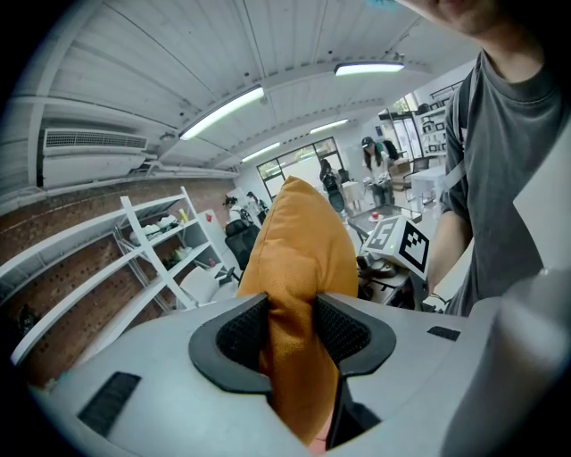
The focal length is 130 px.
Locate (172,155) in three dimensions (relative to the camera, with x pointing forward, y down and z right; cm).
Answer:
(201.3, -140.3, -230.4)

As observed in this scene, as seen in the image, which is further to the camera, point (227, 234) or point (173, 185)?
point (173, 185)

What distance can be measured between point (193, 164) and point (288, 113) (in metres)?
2.686

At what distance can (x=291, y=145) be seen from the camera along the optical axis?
15.240ft

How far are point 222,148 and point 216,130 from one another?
920 millimetres

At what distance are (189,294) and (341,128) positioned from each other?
6.437 meters

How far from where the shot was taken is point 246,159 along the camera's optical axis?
11.704 ft

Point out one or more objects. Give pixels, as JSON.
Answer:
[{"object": "fabric", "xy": [299, 260]}]

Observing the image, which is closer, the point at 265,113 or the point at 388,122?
the point at 265,113

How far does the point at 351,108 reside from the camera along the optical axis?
276.0 cm

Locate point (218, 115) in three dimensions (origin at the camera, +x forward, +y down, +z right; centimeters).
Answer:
(124.6, -133.2, -84.9)

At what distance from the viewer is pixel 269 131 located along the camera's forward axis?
10.036 ft

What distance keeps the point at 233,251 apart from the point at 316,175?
430.3 centimetres

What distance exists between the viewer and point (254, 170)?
488.0cm

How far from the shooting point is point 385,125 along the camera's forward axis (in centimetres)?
420.3

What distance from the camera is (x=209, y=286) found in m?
1.553

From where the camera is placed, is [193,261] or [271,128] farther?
[271,128]

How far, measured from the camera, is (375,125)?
165.50 inches
